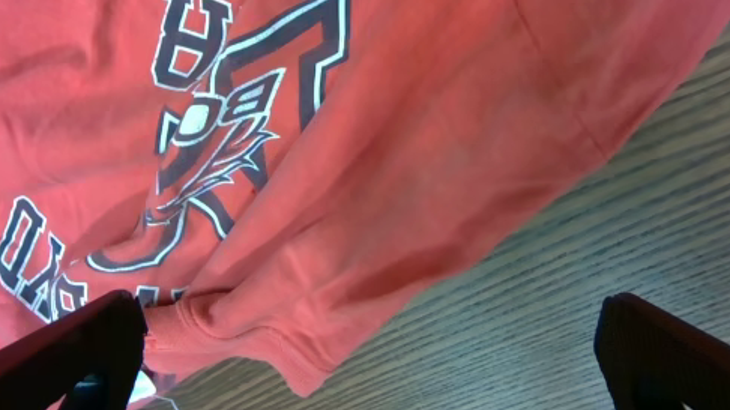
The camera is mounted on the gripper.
Operator: does the red cloth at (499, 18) fall within 9.4 inches of gripper tips
Answer in JSON.
Robot: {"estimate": true}
